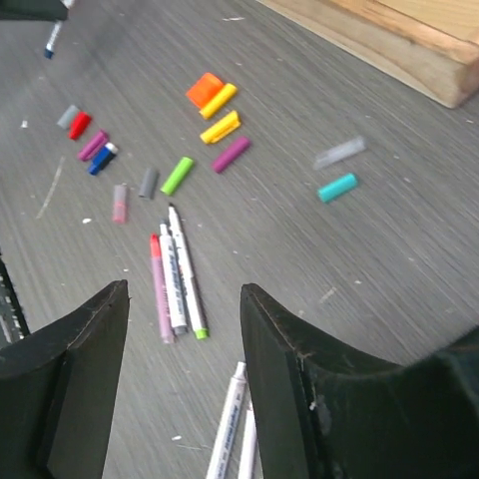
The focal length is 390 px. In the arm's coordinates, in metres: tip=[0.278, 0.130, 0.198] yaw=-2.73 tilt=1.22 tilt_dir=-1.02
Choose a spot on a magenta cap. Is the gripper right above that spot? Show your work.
Magenta cap: pixel (239, 145)
Spot straight below the gripper: (267, 334)
Gap right in the picture ≈ -0.012 m
Gap up in the picture ≈ 0.172 m
Picture right, in the arm's axes = (cos(yaw), sin(yaw)) = (cos(-2.73), sin(-2.73)) = (-0.916, -0.400)
Picture up, in the arm's axes = (-sin(yaw), cos(yaw)) = (0.400, -0.916)
Move = gap right × picture right + gap up × picture up = -0.012 × (-0.916, -0.400) + 0.172 × (0.400, -0.916) = (0.080, -0.153) m
Goal = tip + move = (0.278, 0.130) + (0.080, -0.153) = (0.358, -0.023) m
Length of the move = √(0.080² + (-0.153)²) = 0.173 m
Lined up (within 0.02 m)? 0.173 ≥ 0.02, so no
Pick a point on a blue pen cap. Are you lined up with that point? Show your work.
Blue pen cap: pixel (332, 190)
Spot straight below the gripper: (267, 334)
Gap right in the picture ≈ 0.064 m
Gap up in the picture ≈ 0.113 m
Picture right, in the arm's axes = (cos(yaw), sin(yaw)) = (cos(-2.73), sin(-2.73)) = (-0.916, -0.400)
Picture up, in the arm's axes = (-sin(yaw), cos(yaw)) = (0.400, -0.916)
Move = gap right × picture right + gap up × picture up = 0.064 × (-0.916, -0.400) + 0.113 × (0.400, -0.916) = (-0.013, -0.129) m
Goal = tip + move = (0.278, 0.130) + (-0.013, -0.129) = (0.265, 0.001) m
Length of the move = √((-0.013)² + (-0.129)²) = 0.130 m
Lined up (within 0.02 m)? 0.130 ≥ 0.02, so no
